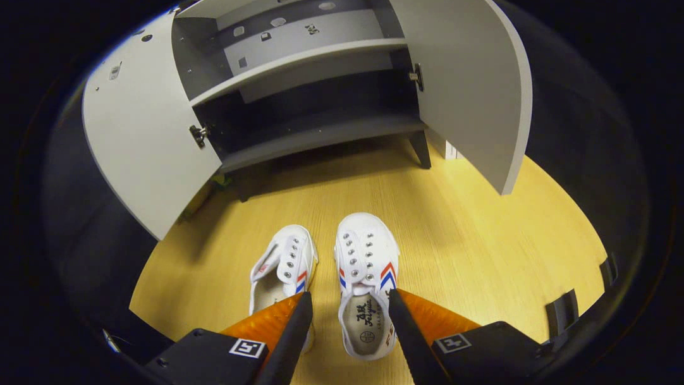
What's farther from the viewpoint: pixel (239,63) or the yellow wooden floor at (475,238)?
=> Pixel (239,63).
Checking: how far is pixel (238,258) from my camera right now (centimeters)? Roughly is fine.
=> 35 centimetres.
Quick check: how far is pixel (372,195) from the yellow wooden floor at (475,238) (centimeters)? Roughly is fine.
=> 23 centimetres.
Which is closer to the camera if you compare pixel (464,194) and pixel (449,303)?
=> Pixel (449,303).
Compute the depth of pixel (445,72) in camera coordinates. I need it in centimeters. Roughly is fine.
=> 20 centimetres.
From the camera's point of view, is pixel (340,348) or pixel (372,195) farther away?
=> Pixel (372,195).
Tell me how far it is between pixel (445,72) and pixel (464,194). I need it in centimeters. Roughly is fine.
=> 27 centimetres.
